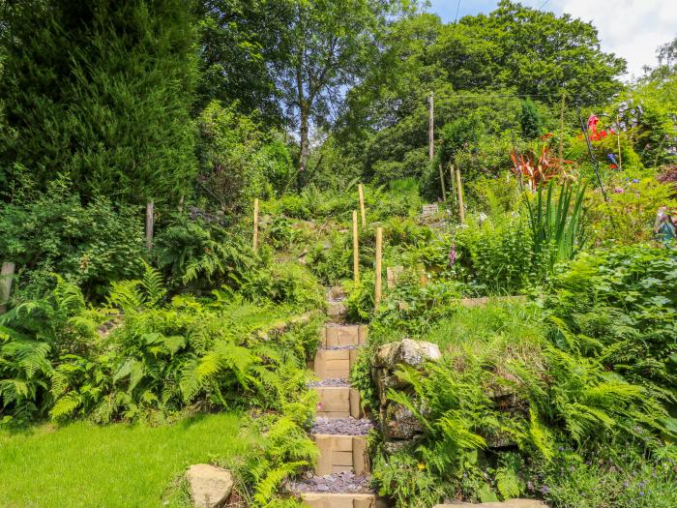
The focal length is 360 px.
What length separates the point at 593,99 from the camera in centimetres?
2297

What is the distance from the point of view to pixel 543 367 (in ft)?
8.84

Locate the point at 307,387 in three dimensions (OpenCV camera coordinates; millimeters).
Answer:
(-351, 1491, 4027)

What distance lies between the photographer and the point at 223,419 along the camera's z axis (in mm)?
3402

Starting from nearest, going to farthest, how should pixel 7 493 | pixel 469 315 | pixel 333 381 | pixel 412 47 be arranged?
1. pixel 7 493
2. pixel 469 315
3. pixel 333 381
4. pixel 412 47

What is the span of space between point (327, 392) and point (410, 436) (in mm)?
1360

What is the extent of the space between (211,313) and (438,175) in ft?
31.4

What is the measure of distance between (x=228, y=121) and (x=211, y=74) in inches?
128

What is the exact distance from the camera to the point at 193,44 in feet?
21.2

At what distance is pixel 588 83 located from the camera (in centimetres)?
2319

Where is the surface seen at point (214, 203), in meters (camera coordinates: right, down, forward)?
(-2.72, -1.10, 7.89)

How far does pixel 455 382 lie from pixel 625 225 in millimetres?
3449

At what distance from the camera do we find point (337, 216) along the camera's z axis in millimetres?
9789

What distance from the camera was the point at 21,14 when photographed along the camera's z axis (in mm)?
4770

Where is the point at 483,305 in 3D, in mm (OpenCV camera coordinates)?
(1541, 546, 3842)

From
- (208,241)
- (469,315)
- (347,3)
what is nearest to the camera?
(469,315)

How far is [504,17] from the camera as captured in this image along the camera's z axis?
82.7 feet

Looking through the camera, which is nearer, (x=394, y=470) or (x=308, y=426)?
(x=394, y=470)

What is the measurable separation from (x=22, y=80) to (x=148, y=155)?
1.66m

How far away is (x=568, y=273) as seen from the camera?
310 cm

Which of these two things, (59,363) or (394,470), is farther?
(59,363)

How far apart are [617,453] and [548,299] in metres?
1.29
